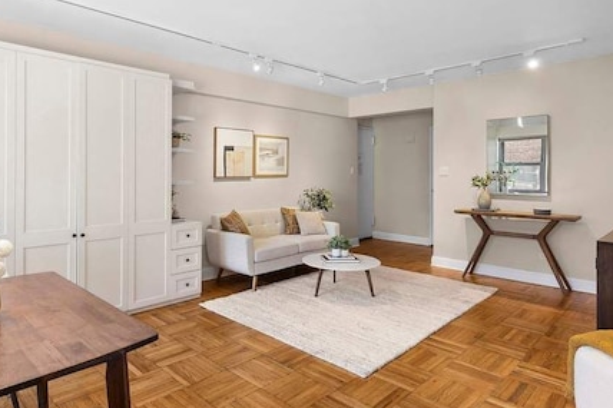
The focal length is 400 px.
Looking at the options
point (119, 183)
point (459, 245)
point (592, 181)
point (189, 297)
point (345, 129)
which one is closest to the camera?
point (119, 183)

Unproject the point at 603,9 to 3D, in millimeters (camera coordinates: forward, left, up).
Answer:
(3226, -2192, 1473)

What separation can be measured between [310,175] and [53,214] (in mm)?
3887

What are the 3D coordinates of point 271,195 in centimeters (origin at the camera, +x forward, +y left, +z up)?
(560, 52, 13)

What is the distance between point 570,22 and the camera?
3481mm

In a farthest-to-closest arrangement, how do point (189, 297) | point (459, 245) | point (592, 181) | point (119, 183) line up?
point (459, 245) > point (592, 181) > point (189, 297) > point (119, 183)

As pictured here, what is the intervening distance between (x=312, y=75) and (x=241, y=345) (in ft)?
11.1

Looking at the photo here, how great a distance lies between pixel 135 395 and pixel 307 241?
9.55 ft

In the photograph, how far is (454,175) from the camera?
567cm

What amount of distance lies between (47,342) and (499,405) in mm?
2359

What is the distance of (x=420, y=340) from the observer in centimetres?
331

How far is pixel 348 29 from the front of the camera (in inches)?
135

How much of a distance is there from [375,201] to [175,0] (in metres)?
5.92

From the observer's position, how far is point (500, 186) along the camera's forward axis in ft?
17.4

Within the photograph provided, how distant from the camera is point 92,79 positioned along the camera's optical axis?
3120 millimetres

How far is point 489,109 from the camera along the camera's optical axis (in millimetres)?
5323

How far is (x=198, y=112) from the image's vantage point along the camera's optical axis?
4.55 metres

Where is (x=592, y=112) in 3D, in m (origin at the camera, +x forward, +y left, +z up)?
(4.75, -3.05, 1.02)

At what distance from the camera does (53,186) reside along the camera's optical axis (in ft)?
9.72

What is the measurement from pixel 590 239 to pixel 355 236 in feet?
10.8

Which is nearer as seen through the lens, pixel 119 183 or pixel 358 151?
pixel 119 183

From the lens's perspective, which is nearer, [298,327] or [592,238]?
[298,327]

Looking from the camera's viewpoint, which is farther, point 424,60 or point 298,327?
point 424,60
